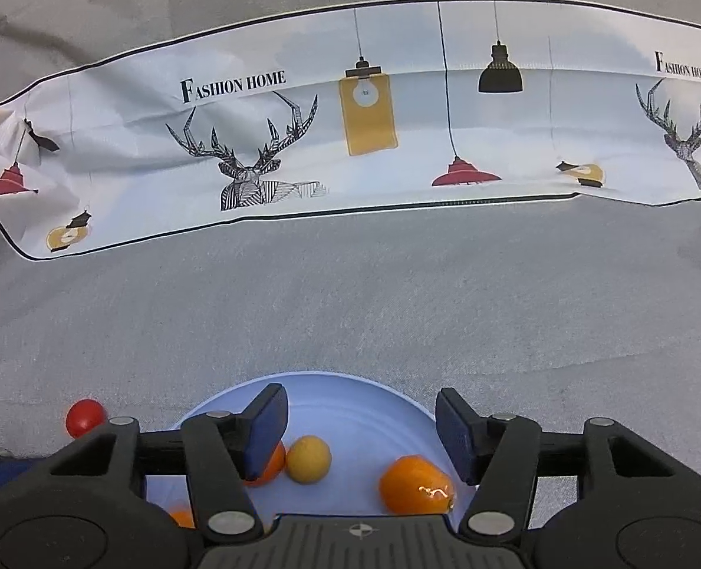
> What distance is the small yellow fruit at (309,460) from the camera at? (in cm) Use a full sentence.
The range from the camera to the small yellow fruit at (309,460) is 23.6 centimeters.
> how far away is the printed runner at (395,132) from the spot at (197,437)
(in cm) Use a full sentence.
The printed runner at (395,132) lies at a distance from the spot at (197,437) of about 49.8 centimeters.
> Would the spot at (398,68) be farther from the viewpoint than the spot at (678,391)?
yes
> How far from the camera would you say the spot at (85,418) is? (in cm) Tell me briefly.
The depth of the spot at (85,418) is 26.3 centimeters.
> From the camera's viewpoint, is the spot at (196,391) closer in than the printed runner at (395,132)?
yes
